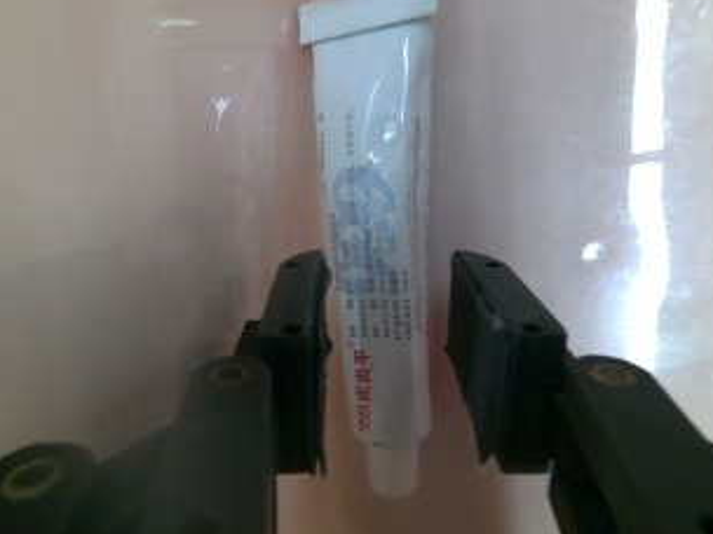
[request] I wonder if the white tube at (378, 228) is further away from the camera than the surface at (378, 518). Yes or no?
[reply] no
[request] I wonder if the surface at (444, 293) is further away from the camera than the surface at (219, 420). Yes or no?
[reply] yes
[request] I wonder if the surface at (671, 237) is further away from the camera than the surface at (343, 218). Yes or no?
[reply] yes
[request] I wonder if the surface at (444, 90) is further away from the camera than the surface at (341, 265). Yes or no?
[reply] yes
